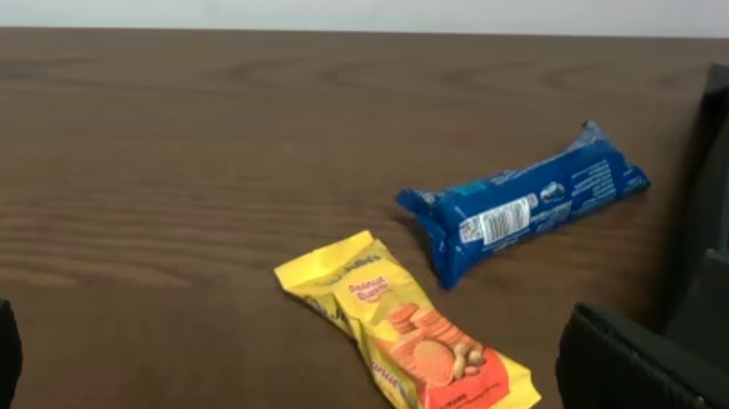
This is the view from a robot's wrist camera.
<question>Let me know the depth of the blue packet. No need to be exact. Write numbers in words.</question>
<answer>Three hundred seventeen millimetres.</answer>
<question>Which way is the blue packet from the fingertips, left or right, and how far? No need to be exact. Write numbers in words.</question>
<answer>Right: one hundred nineteen millimetres.</answer>
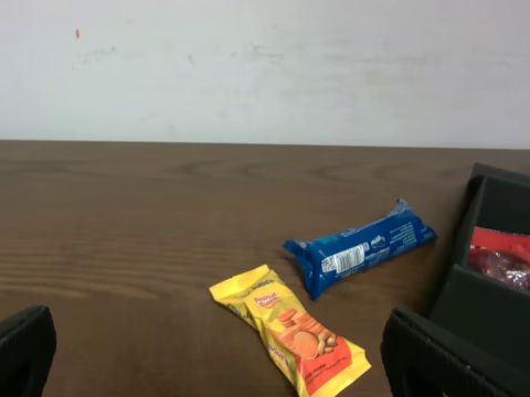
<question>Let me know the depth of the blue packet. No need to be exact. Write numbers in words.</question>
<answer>Three hundred thirteen millimetres.</answer>
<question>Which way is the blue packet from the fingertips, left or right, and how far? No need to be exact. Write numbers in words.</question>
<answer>Right: one hundred nine millimetres.</answer>
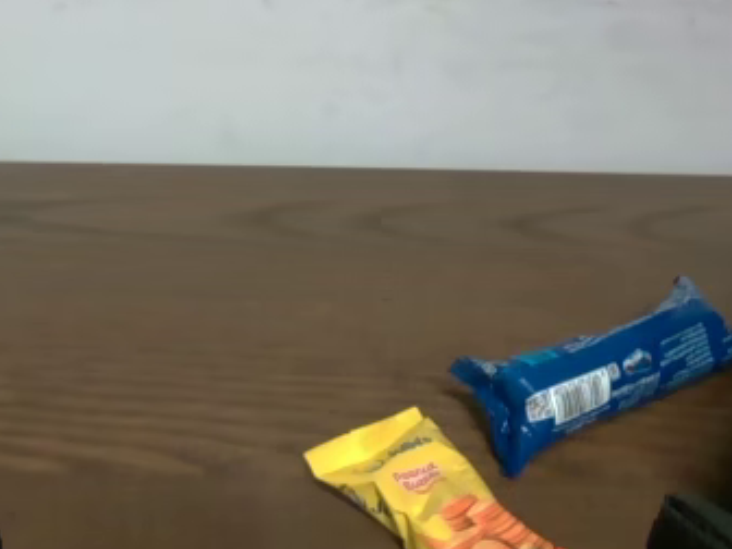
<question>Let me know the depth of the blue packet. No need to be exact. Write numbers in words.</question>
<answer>Three hundred seventeen millimetres.</answer>
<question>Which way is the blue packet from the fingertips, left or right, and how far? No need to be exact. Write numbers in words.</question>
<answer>Right: one hundred nineteen millimetres.</answer>
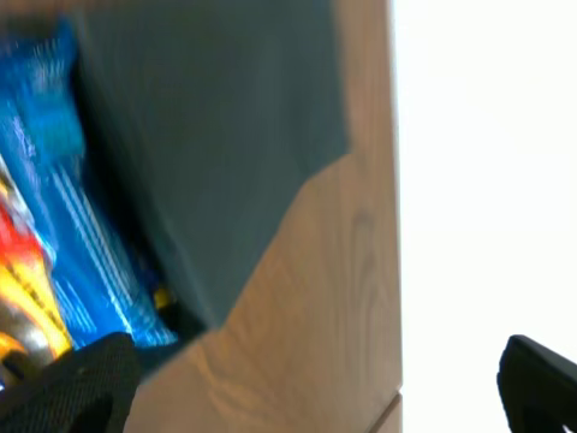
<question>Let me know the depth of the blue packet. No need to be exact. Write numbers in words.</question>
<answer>One hundred ninety-two millimetres.</answer>
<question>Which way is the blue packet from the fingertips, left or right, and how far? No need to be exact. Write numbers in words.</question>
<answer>Left: one hundred forty-eight millimetres.</answer>
